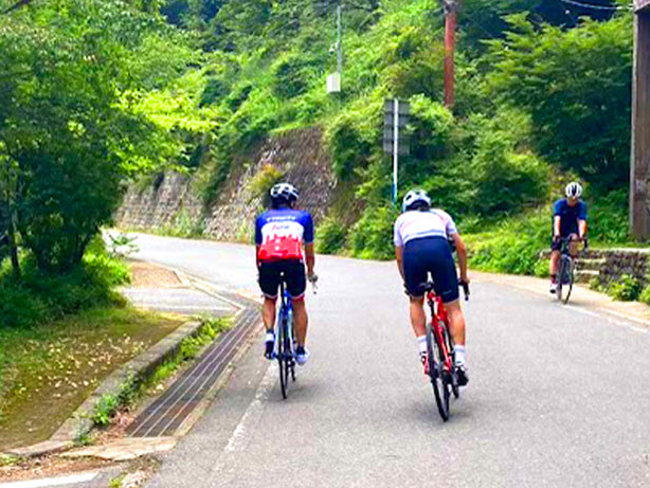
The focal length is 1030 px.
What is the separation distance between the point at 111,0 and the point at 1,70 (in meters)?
1.44

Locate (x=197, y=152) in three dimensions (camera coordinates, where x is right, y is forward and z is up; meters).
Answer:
(-6.26, 50.06, 4.46)

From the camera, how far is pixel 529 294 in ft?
59.7

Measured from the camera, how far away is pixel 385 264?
27972 mm

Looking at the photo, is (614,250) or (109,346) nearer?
(109,346)

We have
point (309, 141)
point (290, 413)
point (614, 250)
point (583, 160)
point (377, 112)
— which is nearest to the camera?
point (290, 413)

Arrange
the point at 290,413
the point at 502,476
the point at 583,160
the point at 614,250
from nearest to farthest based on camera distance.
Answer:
the point at 502,476
the point at 290,413
the point at 614,250
the point at 583,160

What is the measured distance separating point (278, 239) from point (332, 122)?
2719 cm

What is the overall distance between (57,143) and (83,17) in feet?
5.88

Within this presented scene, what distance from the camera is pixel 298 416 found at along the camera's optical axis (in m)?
7.79

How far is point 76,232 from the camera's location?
45.2 feet

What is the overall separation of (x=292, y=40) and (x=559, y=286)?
35114 mm

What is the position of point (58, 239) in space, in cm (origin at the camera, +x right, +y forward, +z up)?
(-361, 1381, 6)

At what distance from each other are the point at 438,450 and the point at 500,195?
23.3 meters

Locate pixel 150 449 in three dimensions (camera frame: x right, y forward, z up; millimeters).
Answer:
(-1159, 6858, -1364)

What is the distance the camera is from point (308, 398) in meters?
8.53

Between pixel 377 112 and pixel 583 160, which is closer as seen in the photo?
pixel 583 160

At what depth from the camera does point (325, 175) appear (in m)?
39.0

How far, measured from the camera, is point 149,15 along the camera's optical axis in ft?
35.9

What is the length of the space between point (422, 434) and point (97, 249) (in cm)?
917

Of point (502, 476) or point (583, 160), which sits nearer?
point (502, 476)

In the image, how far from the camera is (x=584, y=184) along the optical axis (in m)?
27.2

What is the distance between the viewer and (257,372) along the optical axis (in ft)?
33.6
